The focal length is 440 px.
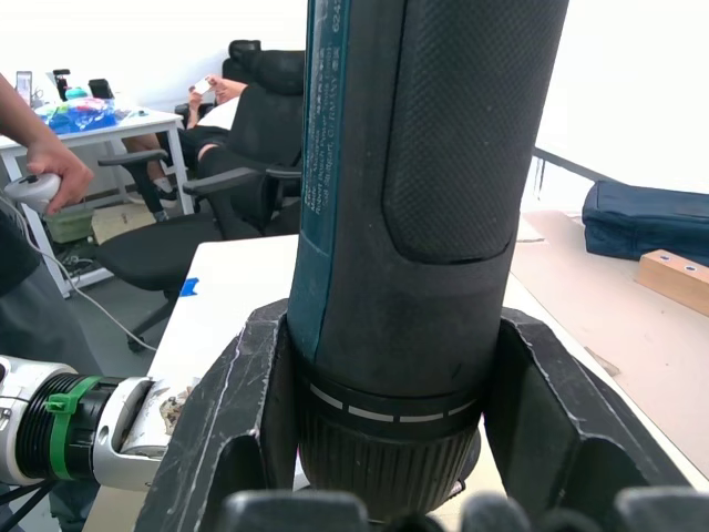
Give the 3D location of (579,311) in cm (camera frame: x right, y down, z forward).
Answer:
(23.0, 5.0, 44.1)

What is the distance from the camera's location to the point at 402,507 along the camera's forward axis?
0.081 meters

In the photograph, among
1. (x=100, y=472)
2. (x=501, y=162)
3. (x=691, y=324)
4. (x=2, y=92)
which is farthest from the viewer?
(x=2, y=92)

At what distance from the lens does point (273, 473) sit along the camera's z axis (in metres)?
0.060

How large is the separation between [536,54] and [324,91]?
0.029 m

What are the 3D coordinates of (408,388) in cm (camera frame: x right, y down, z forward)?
(0.8, 2.0, 6.9)

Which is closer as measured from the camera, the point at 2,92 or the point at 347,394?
the point at 347,394

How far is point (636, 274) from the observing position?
1.661 ft

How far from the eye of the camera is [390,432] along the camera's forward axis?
0.236 ft

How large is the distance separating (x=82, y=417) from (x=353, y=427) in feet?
0.687

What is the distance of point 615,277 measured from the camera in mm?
500

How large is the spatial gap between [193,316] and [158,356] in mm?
68

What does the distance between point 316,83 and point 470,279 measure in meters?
0.037

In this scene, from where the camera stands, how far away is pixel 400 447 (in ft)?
0.239

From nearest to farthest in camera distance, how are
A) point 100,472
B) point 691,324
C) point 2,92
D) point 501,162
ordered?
1. point 501,162
2. point 100,472
3. point 691,324
4. point 2,92

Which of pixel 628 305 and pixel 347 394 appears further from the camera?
pixel 628 305

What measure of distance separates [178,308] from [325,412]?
1.451ft

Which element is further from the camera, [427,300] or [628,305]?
[628,305]

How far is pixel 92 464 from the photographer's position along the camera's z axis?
21.6cm

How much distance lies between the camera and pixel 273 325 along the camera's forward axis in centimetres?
7.6

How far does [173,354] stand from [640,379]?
408 millimetres

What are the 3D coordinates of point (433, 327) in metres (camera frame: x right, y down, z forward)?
(0.012, 0.010, 0.066)

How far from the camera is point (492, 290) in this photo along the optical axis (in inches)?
2.70
